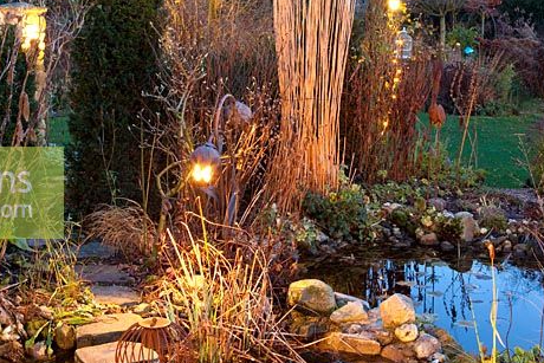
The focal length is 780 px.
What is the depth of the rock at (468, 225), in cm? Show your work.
Edge pixels: (463, 211), (470, 242)
True size: about 21.0 cm
Apparent size = sqrt((470 - 463)^2 + (242 - 211)^2) = 32 px
Depth = focal length * true size / apparent size = 780 * 21.0 / 32 = 511.9 cm
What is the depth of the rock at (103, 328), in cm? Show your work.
Edge pixels: (75, 332), (140, 318)
True size: about 28.4 cm
Apparent size = sqrt((140 - 75)^2 + (332 - 318)^2) = 66 px
Depth = focal length * true size / apparent size = 780 * 28.4 / 66 = 335.6 cm
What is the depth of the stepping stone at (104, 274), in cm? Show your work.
Edge pixels: (77, 274), (130, 274)
True size: about 27.1 cm
Apparent size = 130 - 77 = 53 px
Depth = focal length * true size / apparent size = 780 * 27.1 / 53 = 398.8 cm
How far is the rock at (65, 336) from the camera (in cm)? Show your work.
Edge pixels: (63, 322), (63, 350)
True size: about 12.3 cm
Apparent size = 350 - 322 = 28 px
Depth = focal length * true size / apparent size = 780 * 12.3 / 28 = 342.6 cm
